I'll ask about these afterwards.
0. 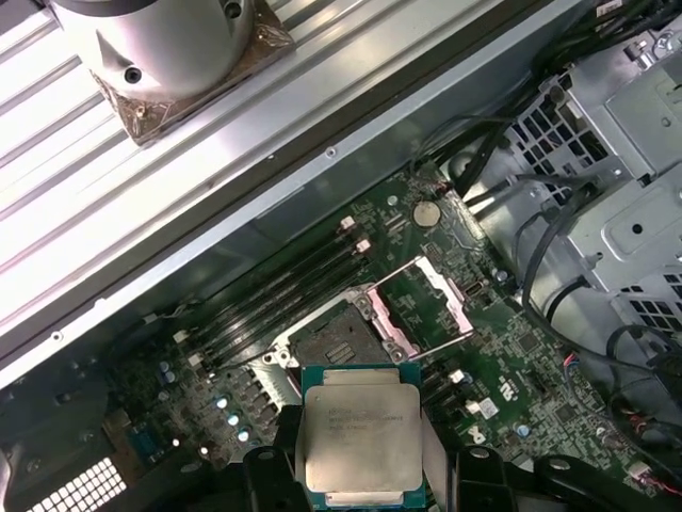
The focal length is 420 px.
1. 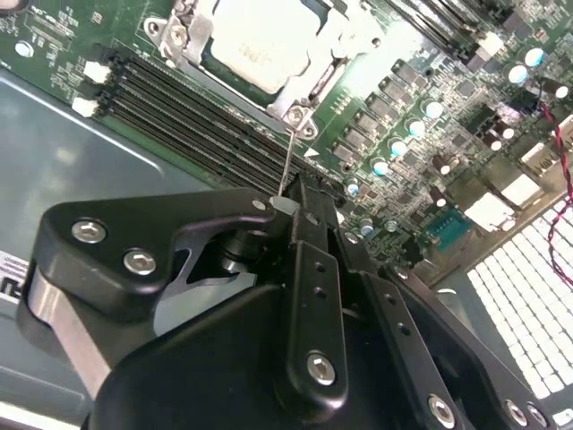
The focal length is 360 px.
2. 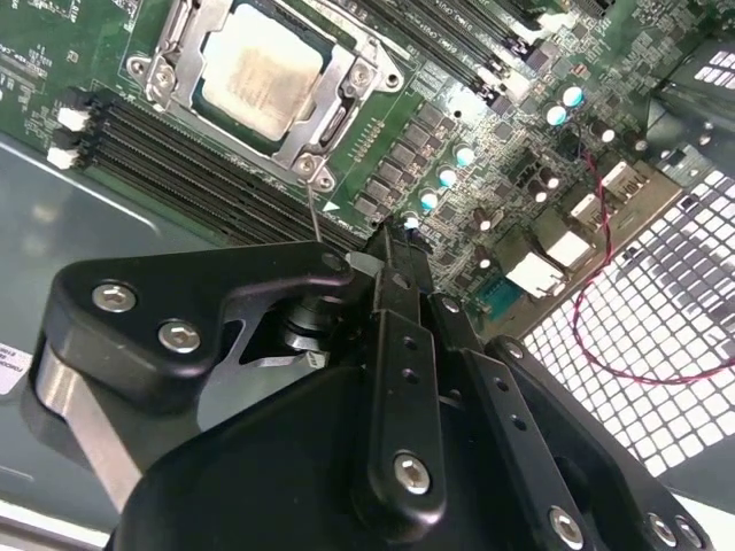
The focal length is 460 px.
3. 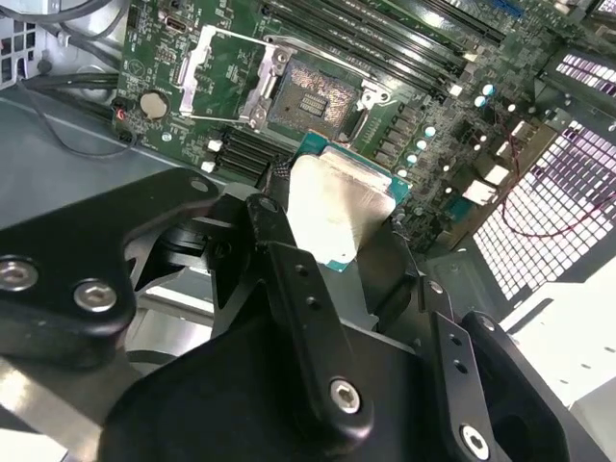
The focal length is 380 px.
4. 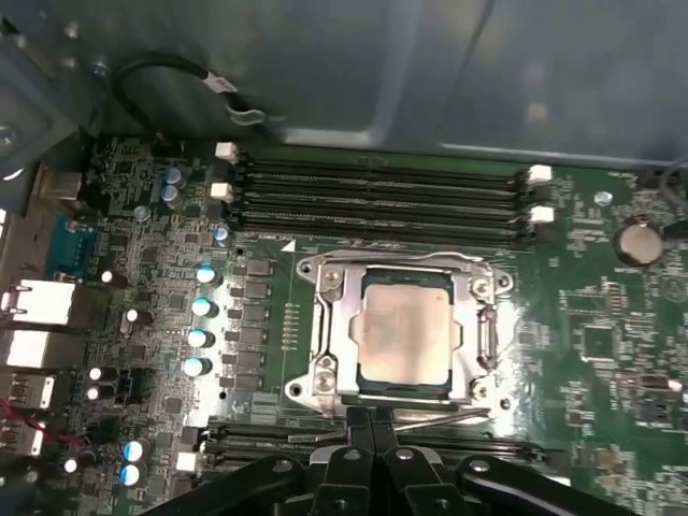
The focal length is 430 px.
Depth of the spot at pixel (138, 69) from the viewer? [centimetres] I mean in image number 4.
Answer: 16.0 cm.
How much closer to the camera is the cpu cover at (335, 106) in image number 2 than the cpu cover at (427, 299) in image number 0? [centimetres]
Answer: 12.6 cm.
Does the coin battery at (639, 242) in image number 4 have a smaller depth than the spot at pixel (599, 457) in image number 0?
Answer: Yes.
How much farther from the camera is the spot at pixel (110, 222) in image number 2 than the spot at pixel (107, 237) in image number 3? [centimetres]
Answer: 14.1 cm.
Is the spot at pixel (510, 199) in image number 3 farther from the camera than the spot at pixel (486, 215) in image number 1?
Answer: Yes.
